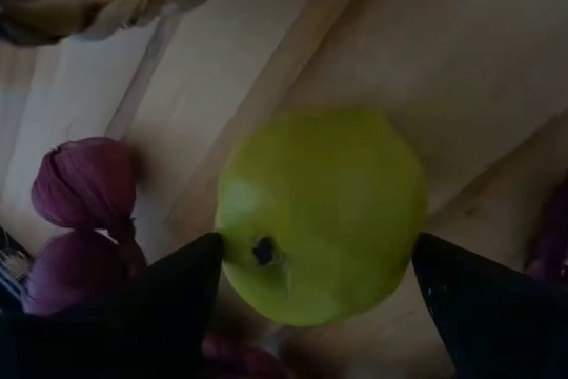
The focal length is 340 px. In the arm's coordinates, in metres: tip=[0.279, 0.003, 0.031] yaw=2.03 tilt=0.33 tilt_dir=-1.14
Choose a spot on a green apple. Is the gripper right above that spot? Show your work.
Green apple: at (322, 214)
Where the gripper would land: (321, 251)
Gap right in the picture ~ 0.003 m
Gap up in the picture ~ 0.018 m
Picture right, in the arm's axes = (cos(yaw), sin(yaw)) = (cos(2.03), sin(2.03)) = (-0.443, 0.896)
Picture up, in the arm's axes = (-sin(yaw), cos(yaw)) = (-0.896, -0.443)
Move = gap right * picture right + gap up * picture up = 0.003 * (-0.443, 0.896) + 0.018 * (-0.896, -0.443) = (-0.017, -0.005) m
New position = tip + move = (0.279, 0.003) + (-0.017, -0.005) = (0.262, -0.002) m
Length of the move = sqrt((-0.017)**2 + (-0.005)**2) = 0.018 m
Lined up (within 0.02 m)? 0.018 < 0.02, so yes
